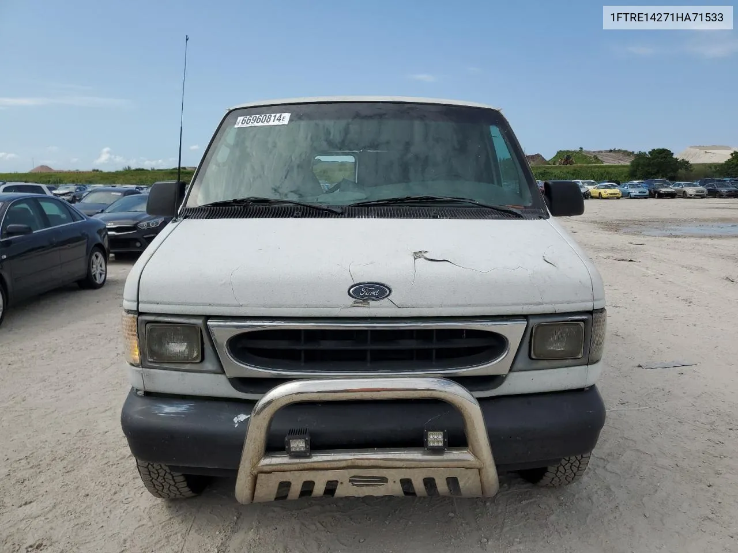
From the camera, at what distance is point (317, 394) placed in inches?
90.0

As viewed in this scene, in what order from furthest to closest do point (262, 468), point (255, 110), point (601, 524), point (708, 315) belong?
1. point (708, 315)
2. point (255, 110)
3. point (601, 524)
4. point (262, 468)

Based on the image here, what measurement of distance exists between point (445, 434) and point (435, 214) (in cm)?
125

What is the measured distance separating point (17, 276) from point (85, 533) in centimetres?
572

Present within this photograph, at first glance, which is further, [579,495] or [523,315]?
[579,495]

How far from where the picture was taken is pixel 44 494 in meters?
3.35

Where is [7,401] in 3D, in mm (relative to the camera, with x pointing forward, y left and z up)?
(4750, 2871, -997)

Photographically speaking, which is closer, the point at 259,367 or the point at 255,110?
the point at 259,367

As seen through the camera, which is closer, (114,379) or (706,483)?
(706,483)

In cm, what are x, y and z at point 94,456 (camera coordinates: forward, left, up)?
(380, 175, -115)

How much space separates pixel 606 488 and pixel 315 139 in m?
2.67

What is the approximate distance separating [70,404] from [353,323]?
3.24m

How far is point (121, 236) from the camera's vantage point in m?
12.6

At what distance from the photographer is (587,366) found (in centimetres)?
273

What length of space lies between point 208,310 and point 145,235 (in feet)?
35.7

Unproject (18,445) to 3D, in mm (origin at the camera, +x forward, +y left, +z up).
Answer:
(3955, 2322, -1120)

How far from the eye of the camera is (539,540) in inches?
115

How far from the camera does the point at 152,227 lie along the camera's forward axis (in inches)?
502

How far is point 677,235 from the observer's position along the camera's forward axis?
17781 mm

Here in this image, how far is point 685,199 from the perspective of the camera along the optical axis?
159 ft

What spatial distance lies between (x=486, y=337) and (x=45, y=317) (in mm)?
7033

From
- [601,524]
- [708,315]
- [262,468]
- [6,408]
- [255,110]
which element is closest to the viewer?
[262,468]

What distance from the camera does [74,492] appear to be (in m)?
3.37
